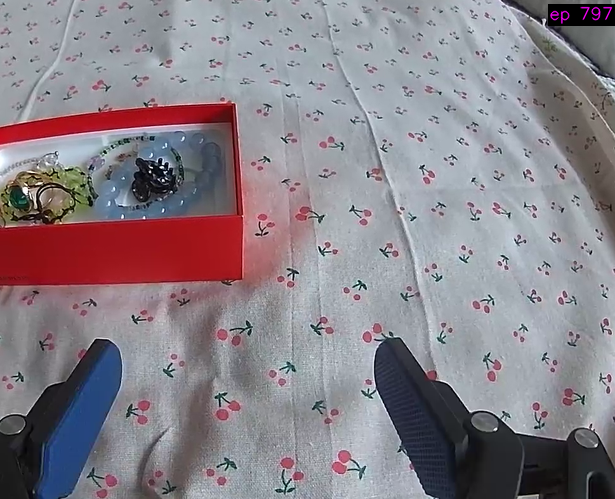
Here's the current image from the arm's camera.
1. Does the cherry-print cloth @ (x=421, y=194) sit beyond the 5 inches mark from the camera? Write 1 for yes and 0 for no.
1
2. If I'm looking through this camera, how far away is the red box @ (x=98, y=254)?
7.3 inches.
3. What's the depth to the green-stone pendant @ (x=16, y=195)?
6.9 inches.
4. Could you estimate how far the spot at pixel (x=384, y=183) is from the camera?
11.0 inches.
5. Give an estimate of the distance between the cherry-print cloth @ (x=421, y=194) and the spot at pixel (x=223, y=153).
5.8 inches.
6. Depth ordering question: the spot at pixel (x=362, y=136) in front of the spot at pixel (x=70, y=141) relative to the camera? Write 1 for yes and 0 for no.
0
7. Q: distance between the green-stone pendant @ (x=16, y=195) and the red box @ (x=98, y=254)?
2.5 inches.
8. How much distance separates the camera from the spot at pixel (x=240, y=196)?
7.3 inches.
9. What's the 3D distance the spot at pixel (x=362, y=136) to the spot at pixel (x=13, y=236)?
10.1 inches.
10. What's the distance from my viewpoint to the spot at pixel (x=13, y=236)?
6.3 inches.
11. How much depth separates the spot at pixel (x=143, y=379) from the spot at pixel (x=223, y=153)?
1.6 inches.
